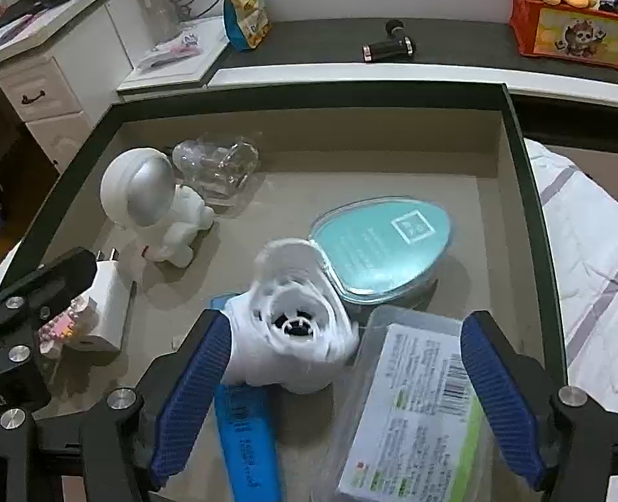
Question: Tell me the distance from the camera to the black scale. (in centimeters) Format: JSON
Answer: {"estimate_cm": null}

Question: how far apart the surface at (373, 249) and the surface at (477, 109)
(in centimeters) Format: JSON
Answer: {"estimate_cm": 11.4}

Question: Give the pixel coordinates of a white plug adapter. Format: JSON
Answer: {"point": [289, 323]}

